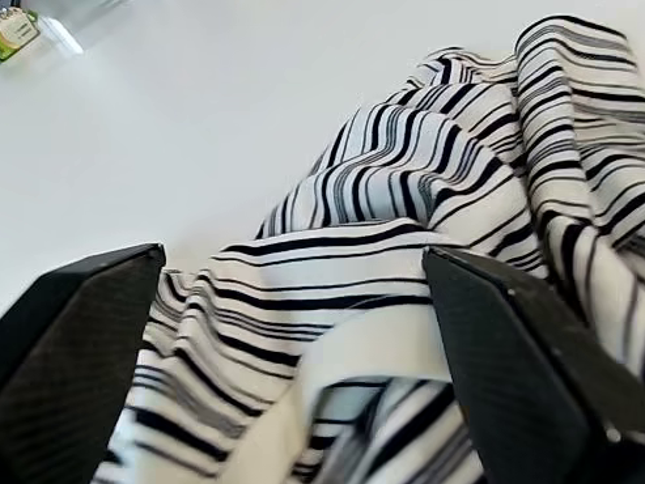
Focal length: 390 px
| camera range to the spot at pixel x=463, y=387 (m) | 0.08 |
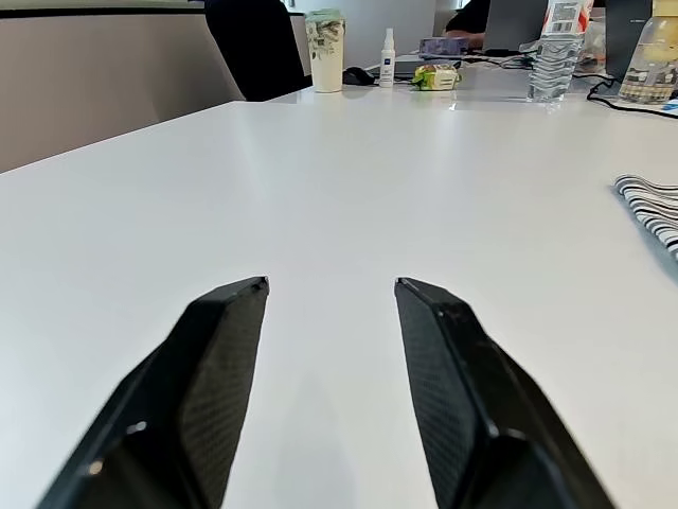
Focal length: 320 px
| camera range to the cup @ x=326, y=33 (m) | 0.68 |
